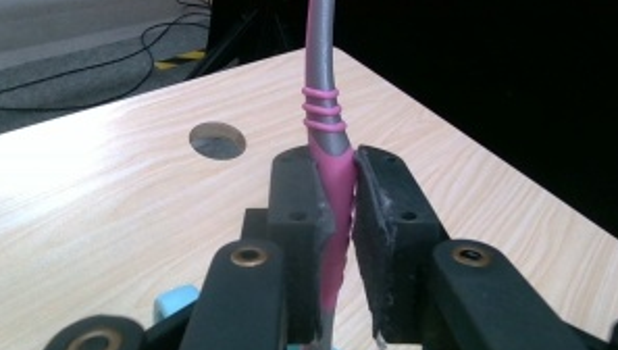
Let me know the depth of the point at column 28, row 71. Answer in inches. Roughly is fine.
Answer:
55 inches
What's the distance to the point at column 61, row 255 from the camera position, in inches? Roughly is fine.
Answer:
11 inches
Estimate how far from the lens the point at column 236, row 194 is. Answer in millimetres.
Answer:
351 millimetres
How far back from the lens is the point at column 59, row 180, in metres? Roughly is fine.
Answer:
0.31 metres
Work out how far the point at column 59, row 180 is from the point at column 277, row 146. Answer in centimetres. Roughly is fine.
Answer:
18 centimetres
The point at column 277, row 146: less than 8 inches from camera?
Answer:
no
